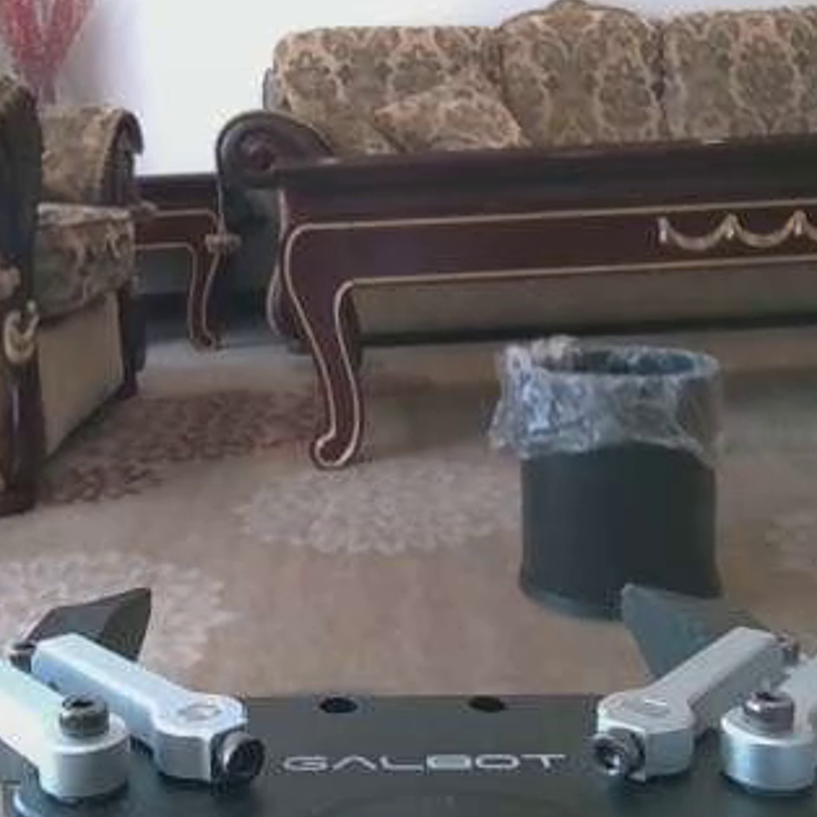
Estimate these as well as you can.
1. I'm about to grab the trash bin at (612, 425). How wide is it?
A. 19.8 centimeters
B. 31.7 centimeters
A.
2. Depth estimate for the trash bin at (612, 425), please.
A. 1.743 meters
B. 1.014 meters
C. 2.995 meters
B.
